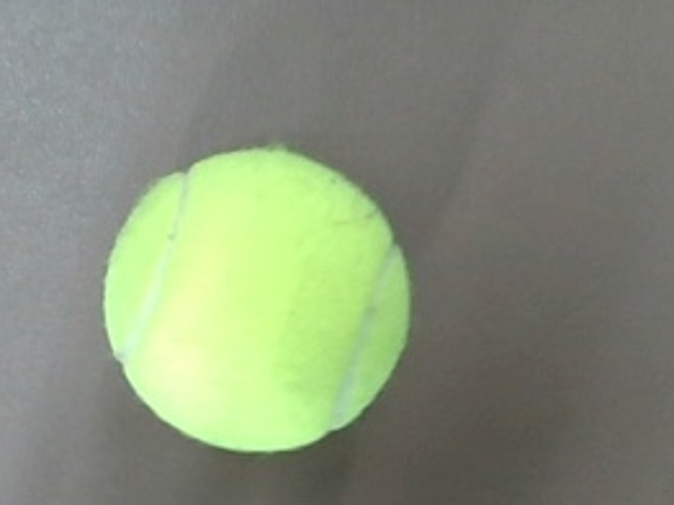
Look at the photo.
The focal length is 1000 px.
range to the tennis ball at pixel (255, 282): 8 inches
